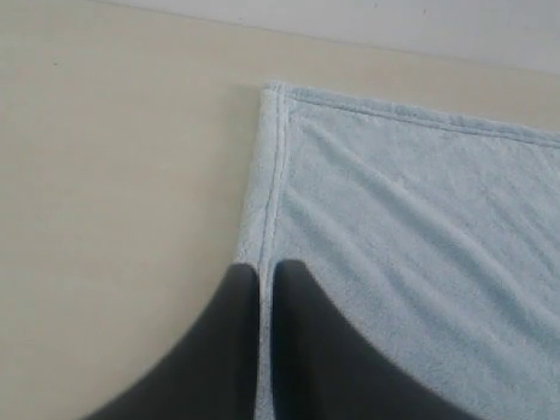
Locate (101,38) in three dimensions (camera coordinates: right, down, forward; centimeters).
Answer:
(-17.8, -17.2, 58.4)

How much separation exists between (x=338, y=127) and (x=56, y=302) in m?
0.281

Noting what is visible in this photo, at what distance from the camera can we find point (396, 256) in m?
0.394

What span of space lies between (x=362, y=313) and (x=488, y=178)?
19.4cm

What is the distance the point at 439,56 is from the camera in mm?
659

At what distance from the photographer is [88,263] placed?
353mm

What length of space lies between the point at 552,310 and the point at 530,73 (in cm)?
37.3

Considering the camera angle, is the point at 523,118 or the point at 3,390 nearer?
the point at 3,390

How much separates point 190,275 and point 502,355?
0.184 metres

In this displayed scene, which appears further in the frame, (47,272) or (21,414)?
(47,272)

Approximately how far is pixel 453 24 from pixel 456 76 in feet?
0.190

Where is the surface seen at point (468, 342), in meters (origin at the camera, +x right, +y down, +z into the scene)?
(0.107, 0.075, 0.348)

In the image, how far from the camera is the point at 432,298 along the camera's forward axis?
14.55 inches

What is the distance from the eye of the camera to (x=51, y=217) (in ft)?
1.238

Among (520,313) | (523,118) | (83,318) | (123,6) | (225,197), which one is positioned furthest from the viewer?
(123,6)

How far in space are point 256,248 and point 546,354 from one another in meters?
0.178

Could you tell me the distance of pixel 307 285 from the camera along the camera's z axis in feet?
0.340

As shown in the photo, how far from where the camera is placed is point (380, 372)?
0.077m

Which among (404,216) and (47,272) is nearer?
(47,272)

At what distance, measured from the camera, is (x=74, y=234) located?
36.9 cm

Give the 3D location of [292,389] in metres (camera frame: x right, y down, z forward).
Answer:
(0.002, 0.024, 0.083)

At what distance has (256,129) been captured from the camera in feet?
1.613

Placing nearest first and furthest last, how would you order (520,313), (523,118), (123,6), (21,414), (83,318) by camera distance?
(21,414), (83,318), (520,313), (523,118), (123,6)
